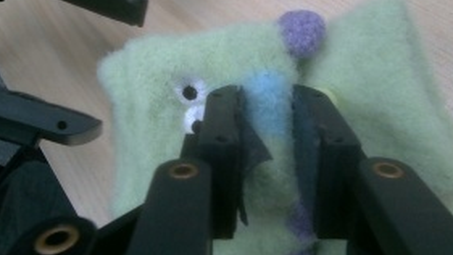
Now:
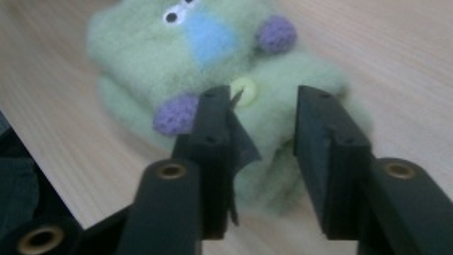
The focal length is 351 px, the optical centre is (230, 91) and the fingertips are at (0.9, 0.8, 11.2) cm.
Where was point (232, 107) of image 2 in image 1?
[322, 250]
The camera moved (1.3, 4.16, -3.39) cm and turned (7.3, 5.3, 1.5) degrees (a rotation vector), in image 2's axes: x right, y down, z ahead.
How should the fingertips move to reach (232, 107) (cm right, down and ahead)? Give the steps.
Same point in image 1: (322, 250)
Lens distortion: small
With the camera's turn undone = (322, 250) rotated by (-7.3, -5.3, -1.5) degrees = (298, 301)
Disparity in y = 301 - 107 = 194 px
Pixels from centre = 301 - 91 = 210 px
Depth = (focal length * move down - pixels from centre * move ahead) / disparity = (351 * 4.16 - 210 * (-3.39)) / 194 = (1460.16 - (-711.9)) / 194 = 2172.06 / 194 = 11.2 cm
Right of the camera = (x - centre x) * depth / focal length = (232 - 230) * 11.2 / 351 = 0.1 cm
Down from the camera = (y - centre y) * depth / focal length = (107 - 91) * 11.2 / 351 = 0.5 cm
Offset = (right, down, depth) - fingertips = (0.1, 0.5, 11.2) - (0.9, 0.8, 11.2) = (-0.8, -0.3, 0.0) cm
Between the fingers? yes
